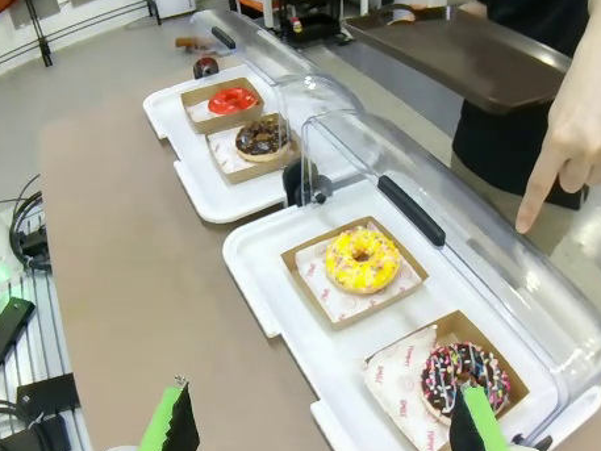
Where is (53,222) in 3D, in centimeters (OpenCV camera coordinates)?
(-42.4, -1.1, 74.6)

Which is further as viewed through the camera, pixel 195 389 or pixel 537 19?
pixel 537 19

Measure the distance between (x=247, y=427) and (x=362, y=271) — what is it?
0.232 meters

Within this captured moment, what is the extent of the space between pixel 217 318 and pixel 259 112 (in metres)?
0.449

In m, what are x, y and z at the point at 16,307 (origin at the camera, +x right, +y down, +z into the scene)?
(-0.540, 0.144, 0.785)

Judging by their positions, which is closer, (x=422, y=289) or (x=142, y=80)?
(x=422, y=289)

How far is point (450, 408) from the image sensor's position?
0.439m

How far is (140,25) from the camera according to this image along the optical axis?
3615 mm

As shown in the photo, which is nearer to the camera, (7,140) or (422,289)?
(422,289)

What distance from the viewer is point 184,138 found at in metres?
0.859

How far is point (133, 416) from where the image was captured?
1.626 feet

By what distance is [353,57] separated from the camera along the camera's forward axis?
3.045 m

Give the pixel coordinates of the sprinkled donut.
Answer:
(463, 376)

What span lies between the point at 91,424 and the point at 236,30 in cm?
63.8

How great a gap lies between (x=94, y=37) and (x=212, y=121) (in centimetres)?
343.2

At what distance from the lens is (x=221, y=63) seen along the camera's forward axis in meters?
1.105

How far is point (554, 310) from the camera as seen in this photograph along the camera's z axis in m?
0.357

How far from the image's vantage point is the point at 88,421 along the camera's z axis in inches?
19.32
